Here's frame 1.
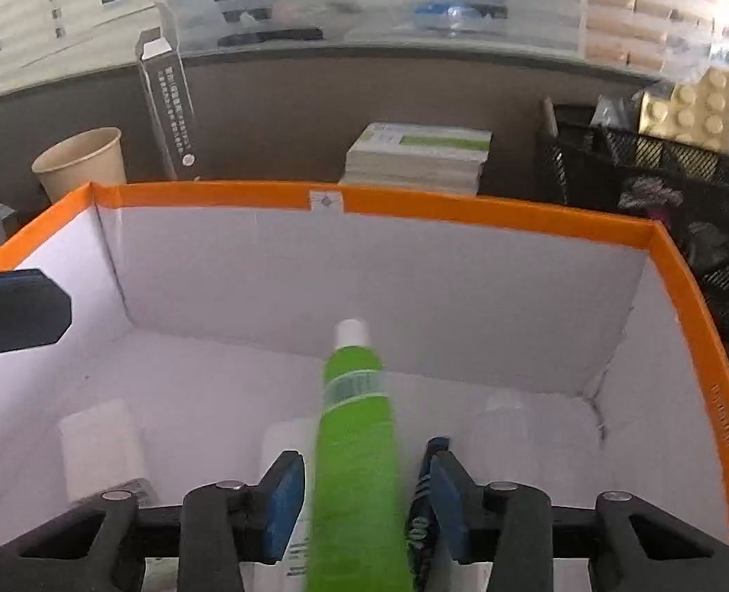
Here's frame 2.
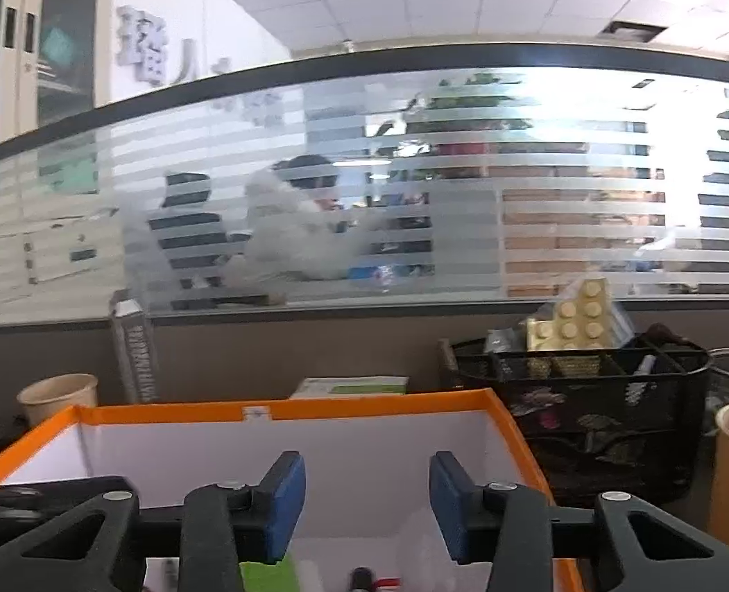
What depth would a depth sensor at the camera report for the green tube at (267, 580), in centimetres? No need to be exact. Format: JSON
{"estimate_cm": 23}

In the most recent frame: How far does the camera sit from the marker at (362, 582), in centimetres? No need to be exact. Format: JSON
{"estimate_cm": 26}

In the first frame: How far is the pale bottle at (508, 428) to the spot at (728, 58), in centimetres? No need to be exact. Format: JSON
{"estimate_cm": 30}

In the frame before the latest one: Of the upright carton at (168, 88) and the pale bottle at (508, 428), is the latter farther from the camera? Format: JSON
{"estimate": false}

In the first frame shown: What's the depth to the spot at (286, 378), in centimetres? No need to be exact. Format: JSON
{"estimate_cm": 27}

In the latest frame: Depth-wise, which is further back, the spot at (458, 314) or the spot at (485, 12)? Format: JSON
{"estimate": "spot at (485, 12)"}

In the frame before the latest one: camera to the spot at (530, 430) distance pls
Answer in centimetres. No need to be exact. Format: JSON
{"estimate_cm": 23}

